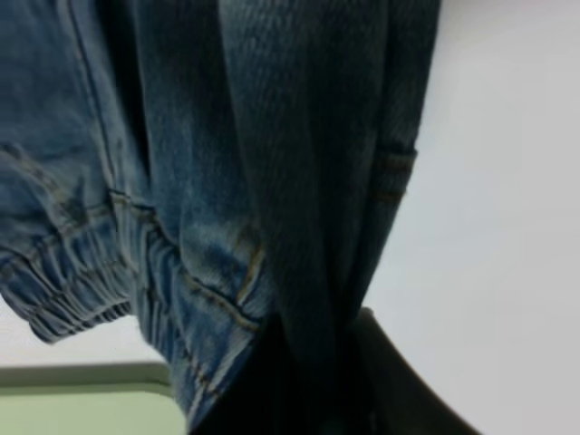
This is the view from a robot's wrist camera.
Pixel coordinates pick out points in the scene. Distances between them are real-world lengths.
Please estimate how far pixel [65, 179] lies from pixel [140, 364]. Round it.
10 centimetres
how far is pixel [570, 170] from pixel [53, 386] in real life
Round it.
26 centimetres
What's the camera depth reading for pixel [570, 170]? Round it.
22 centimetres
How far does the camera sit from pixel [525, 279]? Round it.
25 centimetres
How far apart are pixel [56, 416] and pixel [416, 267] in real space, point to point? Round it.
20 centimetres
